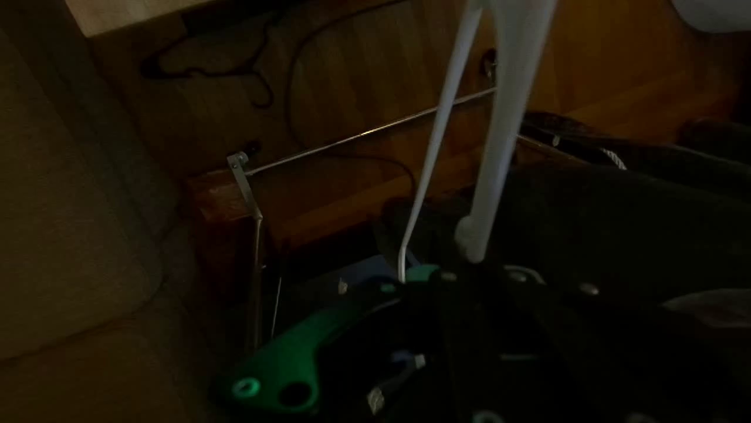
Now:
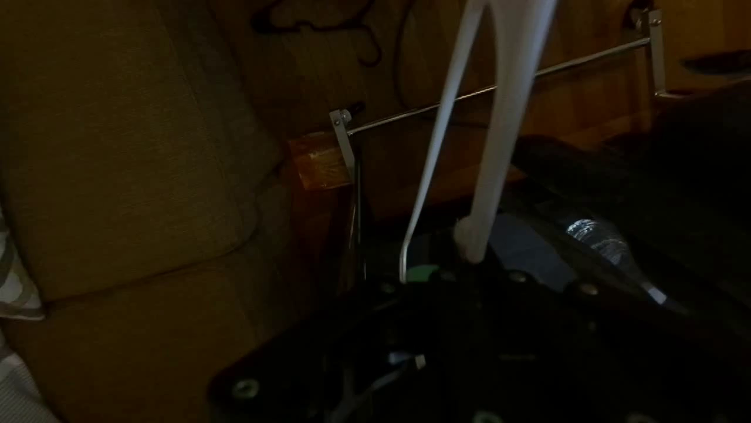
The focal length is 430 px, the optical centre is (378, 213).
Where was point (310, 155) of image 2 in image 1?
[210, 191]
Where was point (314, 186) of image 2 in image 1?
[216, 219]
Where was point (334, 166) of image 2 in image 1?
[234, 199]
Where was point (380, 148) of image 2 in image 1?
[278, 181]
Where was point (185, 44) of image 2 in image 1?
[78, 121]
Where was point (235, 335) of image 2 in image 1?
[150, 381]
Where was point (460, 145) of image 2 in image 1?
[351, 175]
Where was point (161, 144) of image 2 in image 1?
[63, 223]
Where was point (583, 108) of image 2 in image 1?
[452, 139]
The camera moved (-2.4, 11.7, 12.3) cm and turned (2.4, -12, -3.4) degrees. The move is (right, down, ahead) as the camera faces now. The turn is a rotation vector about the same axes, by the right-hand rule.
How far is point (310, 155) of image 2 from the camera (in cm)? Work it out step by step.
In image 1: (210, 191)
Lens distortion: small
With the camera's turn undone = (210, 191) rotated by (-2.4, 12, 3.4) degrees = (308, 203)
Shift in y = 203 - 155 = 48 px
Pixels from centre = 203 - 213 = -10 px
Depth = (focal length * move down - pixels from centre * move ahead) / shift = (430 * 11.7 - (-10) * 12.3) / 48 = (5031 - (-123)) / 48 = 5154 / 48 = 107.4 cm
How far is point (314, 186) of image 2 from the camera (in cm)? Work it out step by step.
In image 1: (216, 219)
Lens distortion: small
With the camera's turn undone = (216, 219) rotated by (-2.4, 12, 3.4) degrees = (312, 230)
Shift in y = 230 - 186 = 44 px
Pixels from centre = 230 - 213 = 17 px
Depth = (focal length * move down - pixels from centre * move ahead) / shift = (430 * 11.7 - 17 * 12.3) / 44 = (5031 - 209.1) / 44 = 4821.9 / 44 = 109.6 cm
